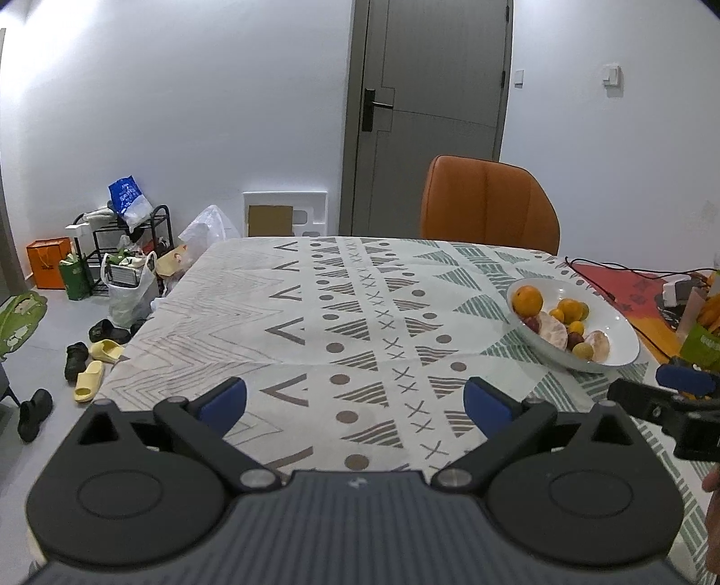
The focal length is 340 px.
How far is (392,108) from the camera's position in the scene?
1.57m

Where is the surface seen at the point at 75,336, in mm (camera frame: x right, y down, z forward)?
(-1553, 231, 1327)

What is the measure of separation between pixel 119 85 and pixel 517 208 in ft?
6.81

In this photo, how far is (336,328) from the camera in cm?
37.2

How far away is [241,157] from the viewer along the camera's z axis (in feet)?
5.29

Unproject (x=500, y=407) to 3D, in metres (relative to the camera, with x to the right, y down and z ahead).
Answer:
(0.048, 0.039, 0.103)

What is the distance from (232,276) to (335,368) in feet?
0.79

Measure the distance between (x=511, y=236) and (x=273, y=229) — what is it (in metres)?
1.25

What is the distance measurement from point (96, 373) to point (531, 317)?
1.54m

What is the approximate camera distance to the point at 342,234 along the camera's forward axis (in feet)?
6.18

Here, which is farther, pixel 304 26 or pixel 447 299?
pixel 304 26

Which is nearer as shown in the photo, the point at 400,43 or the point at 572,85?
the point at 572,85

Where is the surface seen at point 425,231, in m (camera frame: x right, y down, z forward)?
(0.163, -0.151, 0.814)

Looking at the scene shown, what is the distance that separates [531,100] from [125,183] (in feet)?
7.22

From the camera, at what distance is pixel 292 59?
1387mm

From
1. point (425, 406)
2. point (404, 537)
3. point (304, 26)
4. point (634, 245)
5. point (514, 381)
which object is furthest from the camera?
point (304, 26)

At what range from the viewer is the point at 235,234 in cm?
167.1

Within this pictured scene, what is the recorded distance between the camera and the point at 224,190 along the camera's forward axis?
1.69 metres

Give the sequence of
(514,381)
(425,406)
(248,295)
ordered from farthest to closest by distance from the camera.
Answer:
(248,295) → (514,381) → (425,406)

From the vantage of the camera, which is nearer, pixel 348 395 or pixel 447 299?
pixel 348 395

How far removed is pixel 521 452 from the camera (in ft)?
0.23

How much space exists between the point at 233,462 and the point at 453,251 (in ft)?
1.97

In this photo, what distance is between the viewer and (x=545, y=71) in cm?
117.0
